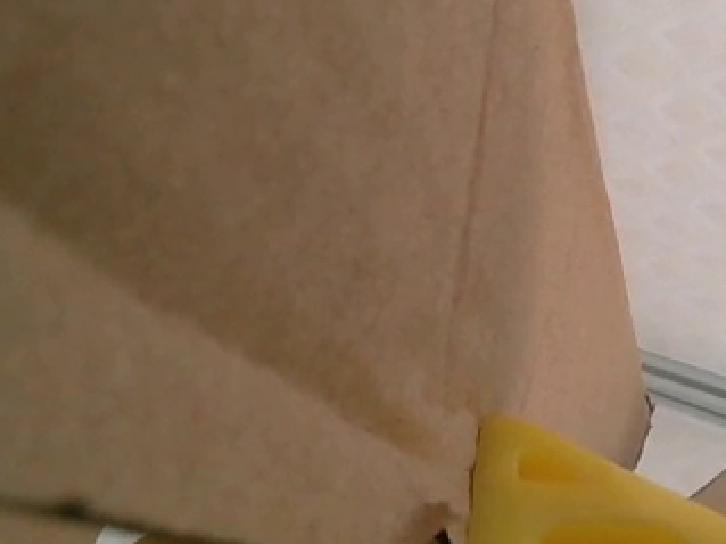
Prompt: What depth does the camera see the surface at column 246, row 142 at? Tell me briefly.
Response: The surface at column 246, row 142 has a depth from the camera of 6.2 centimeters.

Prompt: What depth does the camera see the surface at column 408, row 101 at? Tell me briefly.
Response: The surface at column 408, row 101 has a depth from the camera of 8.0 centimeters.

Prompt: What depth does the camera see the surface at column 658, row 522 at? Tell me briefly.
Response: The surface at column 658, row 522 has a depth from the camera of 7.0 centimeters.

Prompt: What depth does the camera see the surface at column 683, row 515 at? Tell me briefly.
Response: The surface at column 683, row 515 has a depth from the camera of 7.1 centimeters.

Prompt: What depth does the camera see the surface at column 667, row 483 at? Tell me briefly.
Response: The surface at column 667, row 483 has a depth from the camera of 80.8 centimeters.

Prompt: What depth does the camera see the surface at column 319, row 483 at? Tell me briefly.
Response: The surface at column 319, row 483 has a depth from the camera of 6.6 centimeters.

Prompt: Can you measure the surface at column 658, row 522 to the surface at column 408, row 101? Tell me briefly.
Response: The surface at column 658, row 522 and the surface at column 408, row 101 are 4.1 centimeters apart.

